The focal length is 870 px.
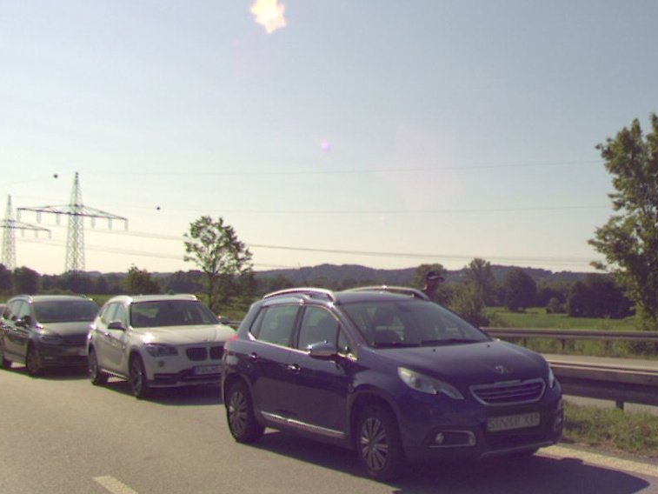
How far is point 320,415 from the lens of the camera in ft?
24.9

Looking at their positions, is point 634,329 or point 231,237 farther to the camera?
point 231,237

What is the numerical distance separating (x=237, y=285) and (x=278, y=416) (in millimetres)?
65640

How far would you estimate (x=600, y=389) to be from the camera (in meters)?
8.26

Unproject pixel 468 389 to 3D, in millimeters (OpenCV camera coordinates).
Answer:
(1060, 1046, 6473)

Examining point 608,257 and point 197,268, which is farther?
point 197,268

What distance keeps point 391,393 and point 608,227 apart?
24883mm

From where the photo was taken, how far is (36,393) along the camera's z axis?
15210mm

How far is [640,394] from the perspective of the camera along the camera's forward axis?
7.77 metres

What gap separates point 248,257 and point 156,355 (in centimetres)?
6064

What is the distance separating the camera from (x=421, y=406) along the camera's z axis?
21.2ft

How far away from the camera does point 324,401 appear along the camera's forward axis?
7516 mm

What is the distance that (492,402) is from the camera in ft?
22.1

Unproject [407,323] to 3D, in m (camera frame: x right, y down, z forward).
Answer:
(0.82, 0.76, 8.88)

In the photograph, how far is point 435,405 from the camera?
21.0 ft

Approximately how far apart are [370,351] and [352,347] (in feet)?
0.71

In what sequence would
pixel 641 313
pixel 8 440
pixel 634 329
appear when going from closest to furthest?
pixel 8 440, pixel 634 329, pixel 641 313

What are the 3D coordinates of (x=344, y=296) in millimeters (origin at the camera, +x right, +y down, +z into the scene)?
(159, 450, 8127)

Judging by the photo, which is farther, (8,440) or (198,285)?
(198,285)

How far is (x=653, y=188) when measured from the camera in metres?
32.1

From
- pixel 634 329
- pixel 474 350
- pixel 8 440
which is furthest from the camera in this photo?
pixel 634 329

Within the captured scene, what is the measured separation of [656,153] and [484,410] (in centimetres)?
2501

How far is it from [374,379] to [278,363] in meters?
1.62
